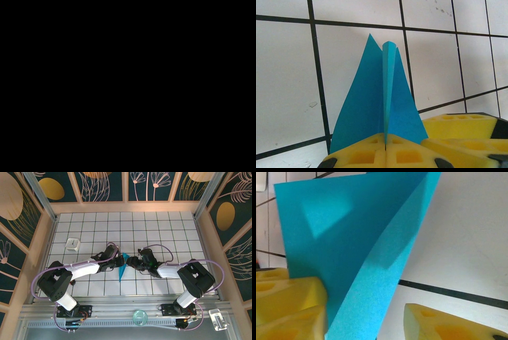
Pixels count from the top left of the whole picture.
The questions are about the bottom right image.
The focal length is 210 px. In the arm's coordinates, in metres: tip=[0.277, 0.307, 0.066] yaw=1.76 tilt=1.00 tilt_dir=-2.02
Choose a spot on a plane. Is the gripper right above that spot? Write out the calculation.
Plane: pixel (350, 243)
Where the gripper would land: (434, 297)
Error right in the image ≈ -0.015 m
Error up in the image ≈ 0.033 m
Image right, in the arm's axes = (cos(yaw), sin(yaw)) = (cos(1.76), sin(1.76)) = (-0.188, 0.982)
Image up, in the arm's axes = (-sin(yaw), cos(yaw)) = (-0.982, -0.188)
Move = error right * image right + error up * image up = -0.015 * (-0.188, 0.982) + 0.033 * (-0.982, -0.188) = (-0.030, -0.021) m
New position = tip + move = (0.277, 0.307) + (-0.030, -0.021) = (0.247, 0.286) m
Distance to move = sqrt((-0.030)^2 + (-0.021)^2) = 0.037 m
Lined up (within 0.02 m)? 0.037 >= 0.02, so no
